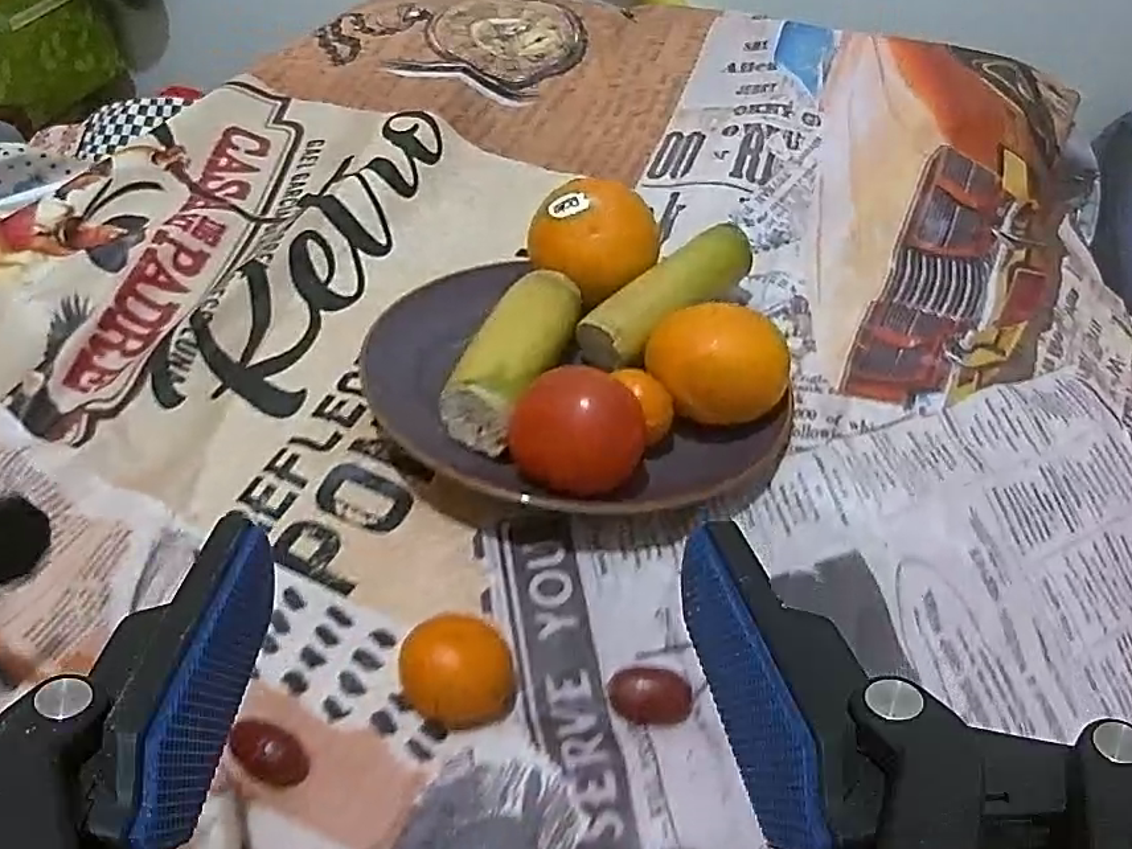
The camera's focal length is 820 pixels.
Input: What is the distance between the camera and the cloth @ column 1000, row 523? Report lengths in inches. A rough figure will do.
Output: 11
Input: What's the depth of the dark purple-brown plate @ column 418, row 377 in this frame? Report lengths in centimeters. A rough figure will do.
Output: 37
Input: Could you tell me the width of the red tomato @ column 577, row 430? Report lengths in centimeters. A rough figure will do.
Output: 5
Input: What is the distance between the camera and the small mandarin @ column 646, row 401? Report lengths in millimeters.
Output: 324
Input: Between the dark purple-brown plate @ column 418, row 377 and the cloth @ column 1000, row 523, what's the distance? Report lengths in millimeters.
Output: 268
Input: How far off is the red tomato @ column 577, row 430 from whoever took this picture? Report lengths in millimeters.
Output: 291
